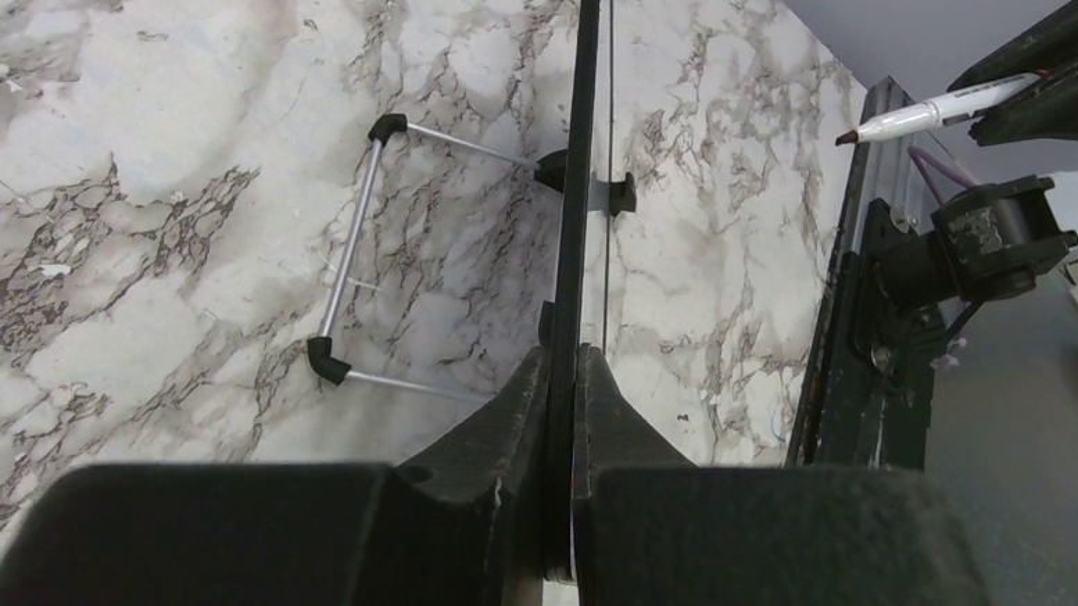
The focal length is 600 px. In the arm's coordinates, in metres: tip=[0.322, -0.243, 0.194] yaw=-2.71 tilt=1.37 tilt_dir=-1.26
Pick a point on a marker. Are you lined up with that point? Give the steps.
Marker: pixel (962, 104)
Going straight down, the gripper lands at: (391, 468)
Error right in the picture ≈ 0.110 m
Error up in the picture ≈ 0.086 m
Picture right, in the arm's axes = (cos(yaw), sin(yaw)) = (cos(-2.71), sin(-2.71)) = (-0.908, -0.418)
Picture up, in the arm's axes = (-sin(yaw), cos(yaw)) = (0.418, -0.908)
Move = error right × picture right + error up × picture up = 0.110 × (-0.908, -0.418) + 0.086 × (0.418, -0.908) = (-0.064, -0.124) m
Goal = tip + move = (0.322, -0.243) + (-0.064, -0.124) = (0.258, -0.367) m
Distance to move = √((-0.064)² + (-0.124)²) = 0.140 m
Lined up (within 0.02 m)? 0.140 ≥ 0.02, so no
